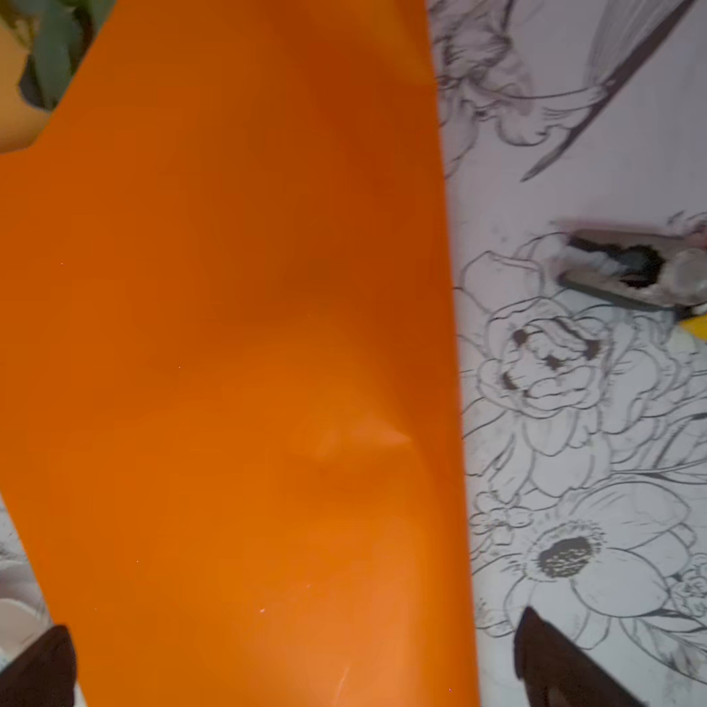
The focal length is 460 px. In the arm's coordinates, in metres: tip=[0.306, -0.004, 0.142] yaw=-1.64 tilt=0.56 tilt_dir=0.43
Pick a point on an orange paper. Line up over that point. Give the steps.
Orange paper: pixel (175, 281)
Spot straight below the gripper: (363, 517)
Error right in the picture: about -0.093 m
Error up in the picture: about 0.105 m
Picture right, in the arm's axes = (cos(yaw), sin(yaw)) = (cos(-1.64), sin(-1.64)) = (-0.069, -0.998)
Picture up, in the arm's axes = (-sin(yaw), cos(yaw)) = (0.998, -0.069)
Move = error right * picture right + error up * picture up = -0.093 * (-0.069, -0.998) + 0.105 * (0.998, -0.069) = (0.111, 0.086) m
Goal = tip + move = (0.306, -0.004) + (0.111, 0.086) = (0.417, 0.082) m
Distance to move = sqrt(0.111^2 + 0.086^2) = 0.140 m
Lined up to begin with (within 0.02 m)? 0.140 >= 0.02, so no
